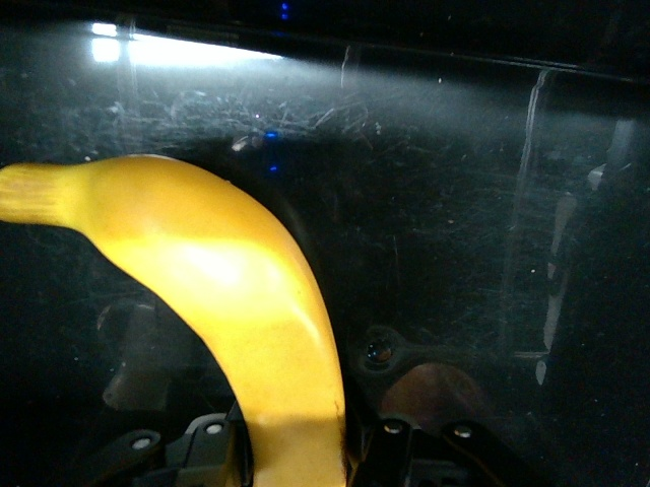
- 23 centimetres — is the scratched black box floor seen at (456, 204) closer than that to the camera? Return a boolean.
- true
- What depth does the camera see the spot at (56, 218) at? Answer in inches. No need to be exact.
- It's roughly 4 inches from the lens.
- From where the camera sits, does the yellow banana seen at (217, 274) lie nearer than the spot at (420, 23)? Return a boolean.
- true
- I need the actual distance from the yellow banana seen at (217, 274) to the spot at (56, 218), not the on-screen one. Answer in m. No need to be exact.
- They're about 0.05 metres apart.
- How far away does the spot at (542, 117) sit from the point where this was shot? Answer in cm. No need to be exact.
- 13 centimetres from the camera.
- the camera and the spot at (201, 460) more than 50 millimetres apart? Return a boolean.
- true
